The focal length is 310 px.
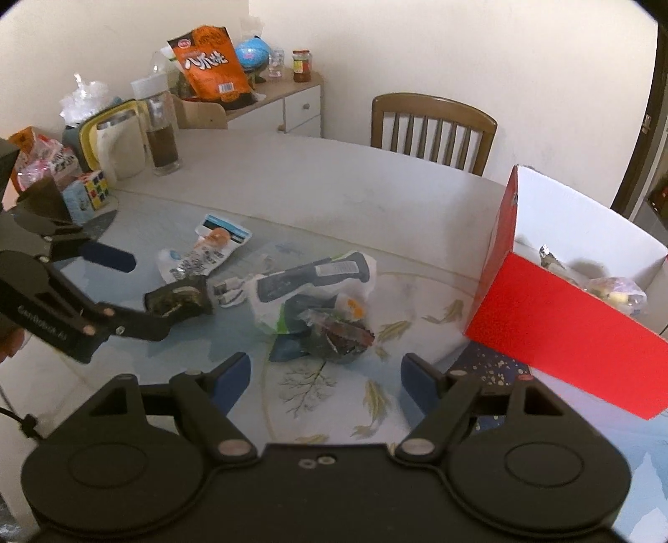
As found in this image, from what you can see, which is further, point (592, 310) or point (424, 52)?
point (424, 52)

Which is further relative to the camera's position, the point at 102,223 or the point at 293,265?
the point at 102,223

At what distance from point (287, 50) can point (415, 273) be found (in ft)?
3.701

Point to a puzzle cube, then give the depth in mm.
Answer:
(94,190), 401 mm

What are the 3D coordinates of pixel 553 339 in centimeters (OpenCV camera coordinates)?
(18.9, 4.6, 21.1)

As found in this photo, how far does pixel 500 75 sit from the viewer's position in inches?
29.36

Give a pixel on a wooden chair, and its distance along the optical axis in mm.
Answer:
(437,108), 871 mm

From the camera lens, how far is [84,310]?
14.2cm

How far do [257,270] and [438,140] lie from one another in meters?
0.951

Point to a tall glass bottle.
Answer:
(163, 138)

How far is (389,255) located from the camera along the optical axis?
33.9 centimetres

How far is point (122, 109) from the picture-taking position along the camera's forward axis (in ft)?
1.510

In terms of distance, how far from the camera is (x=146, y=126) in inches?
16.35

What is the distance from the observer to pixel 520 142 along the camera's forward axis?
0.872 m

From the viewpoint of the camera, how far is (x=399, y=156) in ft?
1.735

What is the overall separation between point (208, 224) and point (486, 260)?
32.9 cm

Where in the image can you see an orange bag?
(213,63)

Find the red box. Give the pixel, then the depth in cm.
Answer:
[564, 326], 19.8 cm

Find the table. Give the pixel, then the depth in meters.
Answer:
(334,184), 0.447 meters

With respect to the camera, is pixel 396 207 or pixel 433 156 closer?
pixel 396 207

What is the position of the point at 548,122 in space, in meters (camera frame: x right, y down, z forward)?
(0.756, -0.566, 0.771)

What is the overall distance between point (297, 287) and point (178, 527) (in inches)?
7.98

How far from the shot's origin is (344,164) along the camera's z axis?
0.494 metres
